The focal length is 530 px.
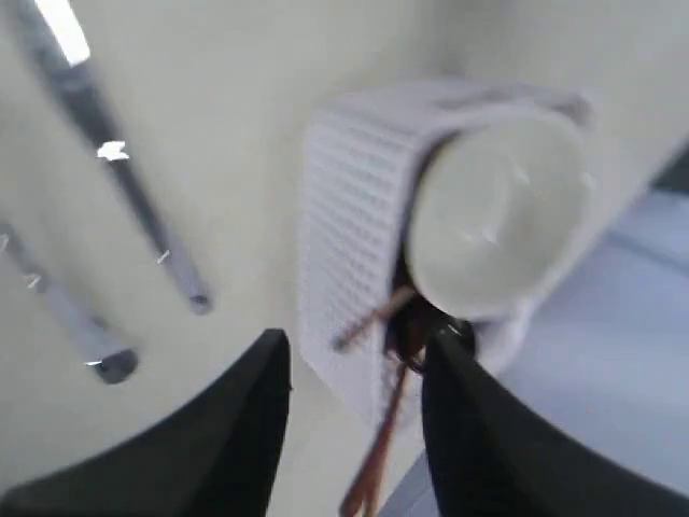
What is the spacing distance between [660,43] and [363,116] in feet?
1.305

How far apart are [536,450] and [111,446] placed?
294 millimetres

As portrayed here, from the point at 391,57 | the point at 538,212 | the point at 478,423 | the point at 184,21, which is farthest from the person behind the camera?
the point at 538,212

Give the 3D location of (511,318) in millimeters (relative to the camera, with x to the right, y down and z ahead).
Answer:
(119, 58, 378)

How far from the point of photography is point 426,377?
11.3cm

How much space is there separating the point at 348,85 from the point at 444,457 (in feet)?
0.739

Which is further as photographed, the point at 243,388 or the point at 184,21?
the point at 184,21

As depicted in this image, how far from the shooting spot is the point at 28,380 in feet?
0.830

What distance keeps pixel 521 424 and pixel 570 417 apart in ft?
2.767

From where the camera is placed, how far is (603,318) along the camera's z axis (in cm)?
89.9

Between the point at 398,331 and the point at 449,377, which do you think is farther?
the point at 398,331

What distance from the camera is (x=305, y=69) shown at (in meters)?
0.266

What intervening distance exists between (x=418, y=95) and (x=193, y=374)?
209mm

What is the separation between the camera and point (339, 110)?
284 millimetres

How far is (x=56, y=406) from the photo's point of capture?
270 millimetres

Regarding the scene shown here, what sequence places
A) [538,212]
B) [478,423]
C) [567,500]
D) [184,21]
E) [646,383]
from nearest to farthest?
1. [567,500]
2. [478,423]
3. [184,21]
4. [538,212]
5. [646,383]

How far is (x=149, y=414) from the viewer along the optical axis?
31.4 centimetres

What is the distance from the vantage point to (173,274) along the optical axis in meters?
0.280

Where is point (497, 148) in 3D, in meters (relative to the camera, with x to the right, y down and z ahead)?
(0.090, -0.052, 0.311)

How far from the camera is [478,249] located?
0.341 metres

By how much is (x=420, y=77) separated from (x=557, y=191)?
0.109m

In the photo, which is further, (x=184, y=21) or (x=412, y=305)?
(x=412, y=305)

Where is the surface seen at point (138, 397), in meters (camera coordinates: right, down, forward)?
(-0.116, 0.091, 0.303)
